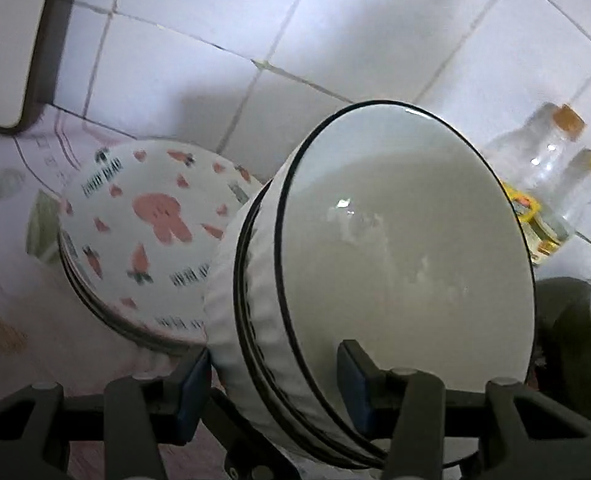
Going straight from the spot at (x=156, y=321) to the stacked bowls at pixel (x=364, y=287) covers 6.7 inches.
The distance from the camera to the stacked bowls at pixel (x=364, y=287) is 7.4 inches.
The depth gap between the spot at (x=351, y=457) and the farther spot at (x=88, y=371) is 6.4 inches.
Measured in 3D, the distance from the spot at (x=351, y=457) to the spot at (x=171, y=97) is 15.2 inches.
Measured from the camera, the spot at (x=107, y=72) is 15.6 inches away.
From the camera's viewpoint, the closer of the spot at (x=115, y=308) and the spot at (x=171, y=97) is the spot at (x=115, y=308).
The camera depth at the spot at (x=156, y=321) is 11.8 inches.
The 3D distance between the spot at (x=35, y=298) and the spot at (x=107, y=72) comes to 9.0 inches.
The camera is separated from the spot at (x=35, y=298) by 11.6 inches.
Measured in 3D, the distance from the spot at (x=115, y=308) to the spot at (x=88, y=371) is 2.2 inches.
